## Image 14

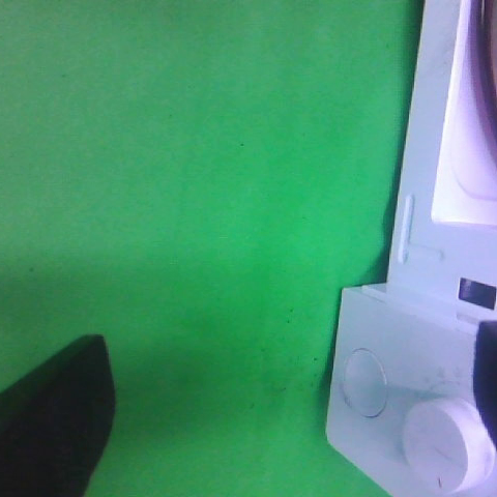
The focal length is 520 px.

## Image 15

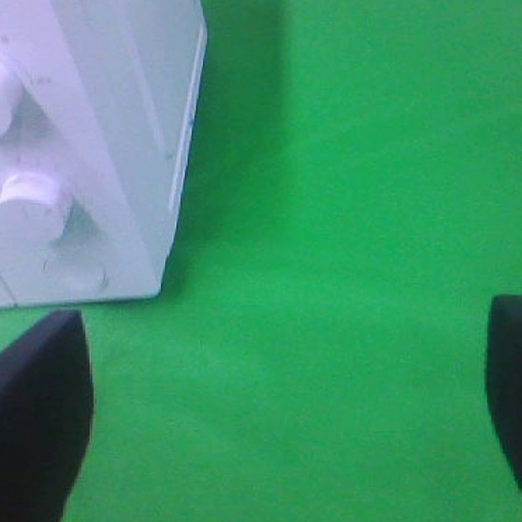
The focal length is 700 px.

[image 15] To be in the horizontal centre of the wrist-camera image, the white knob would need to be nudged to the right.
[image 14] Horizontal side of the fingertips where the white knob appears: right
